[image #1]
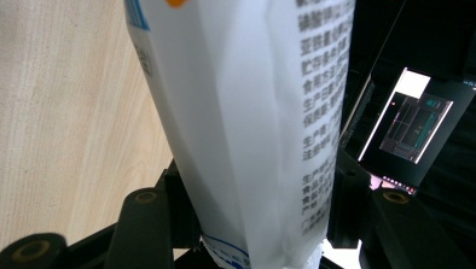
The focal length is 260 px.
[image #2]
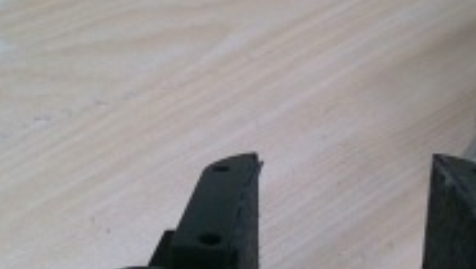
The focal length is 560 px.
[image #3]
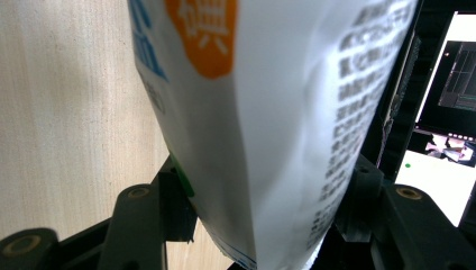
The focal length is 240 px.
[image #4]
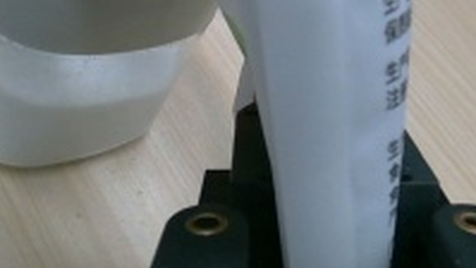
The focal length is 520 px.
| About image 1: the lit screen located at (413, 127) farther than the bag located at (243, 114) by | 53.1 in |
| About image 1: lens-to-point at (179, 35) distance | 1.8 in |
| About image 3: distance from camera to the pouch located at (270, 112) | 1.7 in |
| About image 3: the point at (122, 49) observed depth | 6.6 in |
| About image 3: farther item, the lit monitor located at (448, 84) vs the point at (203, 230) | The lit monitor located at (448, 84) |
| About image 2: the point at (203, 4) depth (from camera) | 10.0 in |
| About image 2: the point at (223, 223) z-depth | 3.4 in |
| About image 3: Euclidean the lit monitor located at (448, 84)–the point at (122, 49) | 62.5 in |
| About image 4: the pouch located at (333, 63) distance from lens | 2.2 in |
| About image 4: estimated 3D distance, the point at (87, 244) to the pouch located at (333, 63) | 5.8 in |
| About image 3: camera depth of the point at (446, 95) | 49.3 in |
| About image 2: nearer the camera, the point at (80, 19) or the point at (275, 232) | The point at (275, 232) |
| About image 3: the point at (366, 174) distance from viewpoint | 3.0 in |
